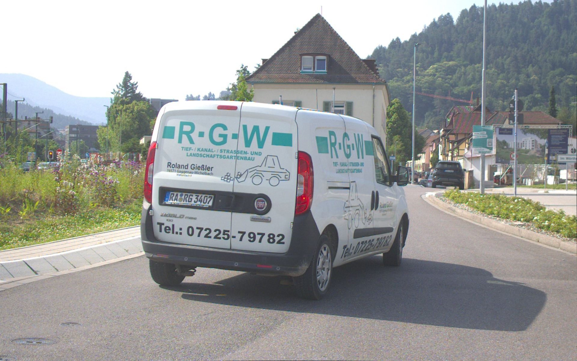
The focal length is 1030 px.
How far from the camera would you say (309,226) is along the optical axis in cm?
909

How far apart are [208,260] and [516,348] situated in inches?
110

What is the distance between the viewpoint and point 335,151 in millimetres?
9796

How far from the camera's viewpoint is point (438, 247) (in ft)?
51.1

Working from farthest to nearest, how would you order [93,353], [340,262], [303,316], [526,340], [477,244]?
[477,244] → [340,262] → [303,316] → [526,340] → [93,353]

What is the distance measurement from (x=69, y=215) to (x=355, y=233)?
901cm

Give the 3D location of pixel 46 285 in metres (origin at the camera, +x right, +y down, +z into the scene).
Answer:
(-2.37, 1.06, 10.15)

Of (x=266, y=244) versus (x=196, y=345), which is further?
(x=266, y=244)

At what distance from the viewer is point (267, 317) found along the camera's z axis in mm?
8954

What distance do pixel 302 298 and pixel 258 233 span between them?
2.45 ft

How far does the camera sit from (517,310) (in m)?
9.73

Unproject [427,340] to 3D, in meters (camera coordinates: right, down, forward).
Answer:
(1.11, 1.28, 8.11)

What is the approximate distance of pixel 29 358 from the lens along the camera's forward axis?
23.7 ft

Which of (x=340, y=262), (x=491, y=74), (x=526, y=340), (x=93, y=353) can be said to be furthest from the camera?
(x=491, y=74)

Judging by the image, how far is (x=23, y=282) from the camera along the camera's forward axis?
10.3m

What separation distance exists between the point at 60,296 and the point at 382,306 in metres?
3.04

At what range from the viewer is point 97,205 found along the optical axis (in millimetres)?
18734

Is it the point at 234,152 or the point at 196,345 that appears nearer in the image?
the point at 196,345

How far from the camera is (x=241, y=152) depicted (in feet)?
29.9

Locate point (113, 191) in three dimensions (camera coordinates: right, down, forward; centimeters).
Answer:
(-352, 30, 2097)

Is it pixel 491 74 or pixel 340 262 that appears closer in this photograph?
pixel 340 262

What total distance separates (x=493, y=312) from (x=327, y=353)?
257cm

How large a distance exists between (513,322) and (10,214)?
9.40 meters
